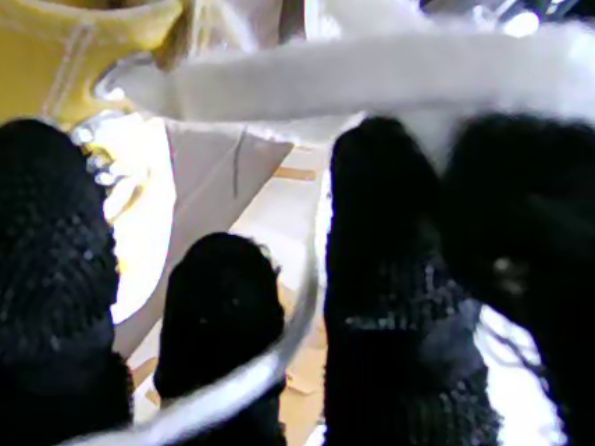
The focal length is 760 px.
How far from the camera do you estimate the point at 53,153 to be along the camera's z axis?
3.31 inches

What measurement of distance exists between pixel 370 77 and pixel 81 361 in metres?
0.047

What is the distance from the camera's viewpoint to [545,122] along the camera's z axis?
0.082 m

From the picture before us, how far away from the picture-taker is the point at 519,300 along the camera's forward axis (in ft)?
0.247

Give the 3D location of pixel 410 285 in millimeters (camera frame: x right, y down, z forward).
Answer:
(14, 8, 102)

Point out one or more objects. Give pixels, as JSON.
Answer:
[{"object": "lace strand", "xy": [414, 75]}]

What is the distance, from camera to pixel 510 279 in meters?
0.076

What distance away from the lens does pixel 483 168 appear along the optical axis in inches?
3.25

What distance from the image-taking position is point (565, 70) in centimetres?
8.3

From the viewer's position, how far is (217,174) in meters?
0.454

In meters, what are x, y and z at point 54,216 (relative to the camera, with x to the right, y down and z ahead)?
(-0.027, -0.001, 0.081)

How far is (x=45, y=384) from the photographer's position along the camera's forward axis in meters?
0.082
